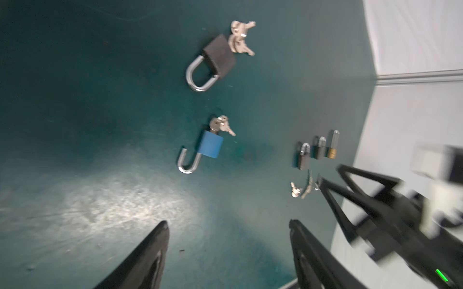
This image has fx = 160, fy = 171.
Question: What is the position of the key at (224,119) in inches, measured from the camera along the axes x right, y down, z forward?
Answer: (-0.2, -0.8, 7.7)

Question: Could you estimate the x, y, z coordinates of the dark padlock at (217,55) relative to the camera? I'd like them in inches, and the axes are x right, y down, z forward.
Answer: (-0.4, -3.1, 6.5)

